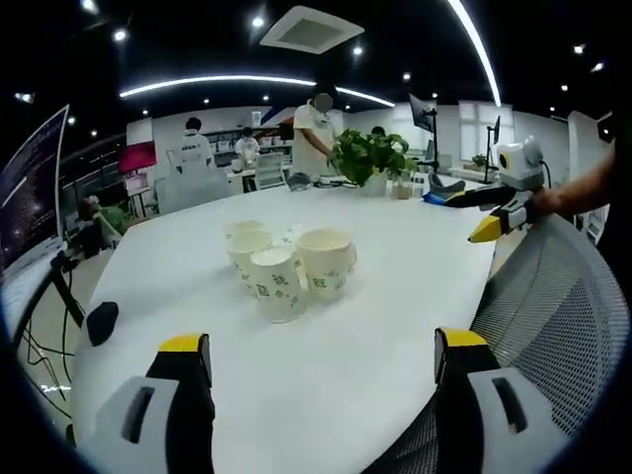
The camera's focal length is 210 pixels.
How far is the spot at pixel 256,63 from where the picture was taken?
Its depth is about 2668 mm.
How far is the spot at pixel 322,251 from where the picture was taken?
Its depth is about 250 mm.
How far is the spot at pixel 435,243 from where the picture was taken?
Its depth is about 438 mm.
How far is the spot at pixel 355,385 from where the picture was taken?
Its depth is about 167 mm.
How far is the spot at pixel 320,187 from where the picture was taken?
Its depth is about 1161 mm.
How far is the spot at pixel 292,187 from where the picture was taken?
Its depth is about 1086 mm.
